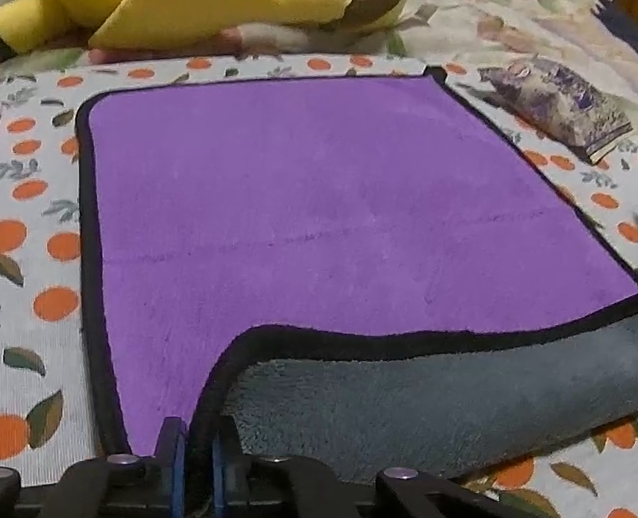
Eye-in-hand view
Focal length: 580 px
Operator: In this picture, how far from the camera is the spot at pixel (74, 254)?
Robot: The spot at pixel (74, 254) sits 254 mm from the camera.
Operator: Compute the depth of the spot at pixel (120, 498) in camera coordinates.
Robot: The depth of the spot at pixel (120, 498) is 89 mm.
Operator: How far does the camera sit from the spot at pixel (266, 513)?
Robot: From the look of it, the spot at pixel (266, 513) is 95 mm from the camera.
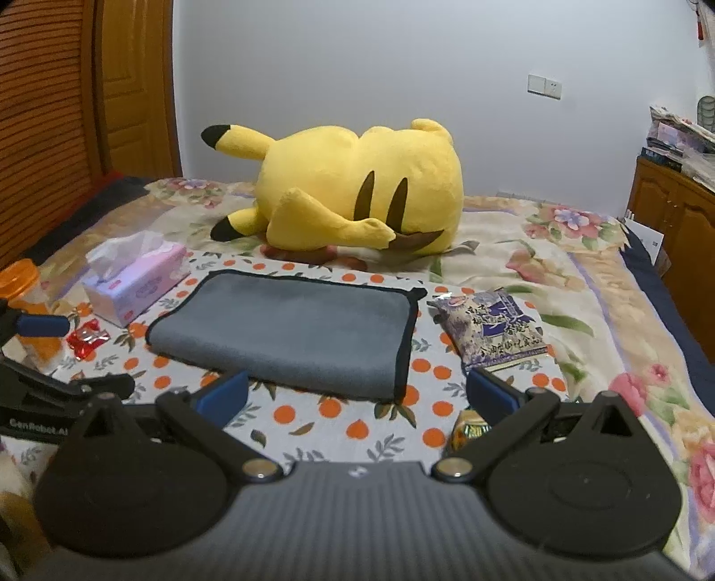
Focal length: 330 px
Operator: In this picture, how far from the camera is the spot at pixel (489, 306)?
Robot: The spot at pixel (489, 306) sits 375 mm from the camera.
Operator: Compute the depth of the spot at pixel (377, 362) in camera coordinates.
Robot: The depth of the spot at pixel (377, 362) is 306 mm.
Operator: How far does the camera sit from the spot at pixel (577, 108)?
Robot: From the look of it, the spot at pixel (577, 108) is 1117 mm from the camera.
